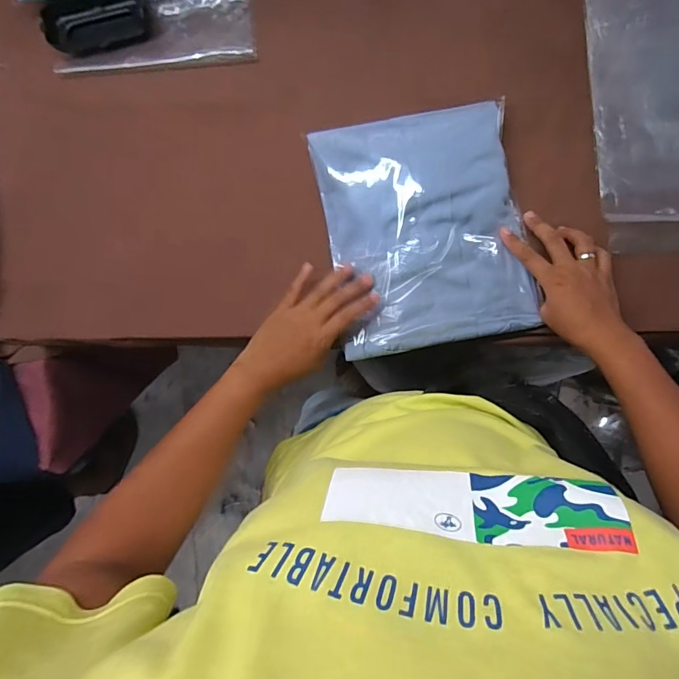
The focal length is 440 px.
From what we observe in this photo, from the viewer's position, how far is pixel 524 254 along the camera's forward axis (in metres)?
0.45

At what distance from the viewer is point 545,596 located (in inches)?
7.23

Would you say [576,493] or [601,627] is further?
[576,493]

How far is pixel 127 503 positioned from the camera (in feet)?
1.22

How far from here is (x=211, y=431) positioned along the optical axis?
421 millimetres

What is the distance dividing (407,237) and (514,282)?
12.9 cm

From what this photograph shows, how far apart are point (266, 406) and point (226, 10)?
3.530ft

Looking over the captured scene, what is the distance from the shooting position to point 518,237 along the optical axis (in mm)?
461

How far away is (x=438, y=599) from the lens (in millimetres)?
186

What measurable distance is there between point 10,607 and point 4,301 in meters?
0.44

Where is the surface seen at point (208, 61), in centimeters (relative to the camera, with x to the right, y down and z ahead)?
(-14.9, -32.3, 50.8)

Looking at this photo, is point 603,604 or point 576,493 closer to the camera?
point 603,604

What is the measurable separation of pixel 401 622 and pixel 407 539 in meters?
0.04

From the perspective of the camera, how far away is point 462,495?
0.23 m

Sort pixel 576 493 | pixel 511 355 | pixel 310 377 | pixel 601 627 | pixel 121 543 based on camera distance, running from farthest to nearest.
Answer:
pixel 310 377 → pixel 511 355 → pixel 121 543 → pixel 576 493 → pixel 601 627

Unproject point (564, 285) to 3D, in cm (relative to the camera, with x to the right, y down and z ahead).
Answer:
(22.9, -5.5, 41.8)

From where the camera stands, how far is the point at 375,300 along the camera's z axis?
0.46 metres

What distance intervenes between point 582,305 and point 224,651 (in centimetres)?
39.5

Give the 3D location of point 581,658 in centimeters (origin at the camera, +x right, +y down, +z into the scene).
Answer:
(9.0, 11.8, 15.9)

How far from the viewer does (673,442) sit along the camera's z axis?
342mm

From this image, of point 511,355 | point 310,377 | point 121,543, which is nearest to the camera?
point 121,543

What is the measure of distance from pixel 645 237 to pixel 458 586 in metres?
0.45

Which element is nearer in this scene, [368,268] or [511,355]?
[368,268]
